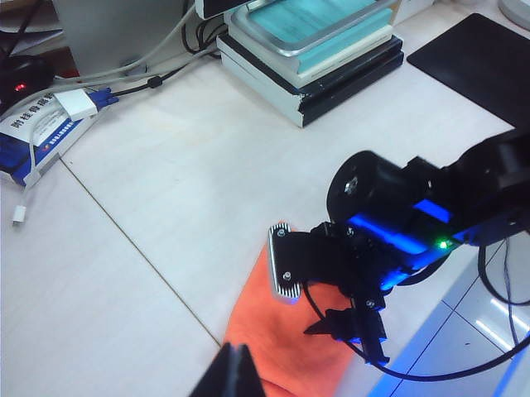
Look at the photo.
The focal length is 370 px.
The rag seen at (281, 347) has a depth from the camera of 41.0 centimeters.
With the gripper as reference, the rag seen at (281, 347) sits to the right.
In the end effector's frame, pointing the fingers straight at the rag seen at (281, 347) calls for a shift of 1.8 centimeters to the right and 26.0 centimeters down.
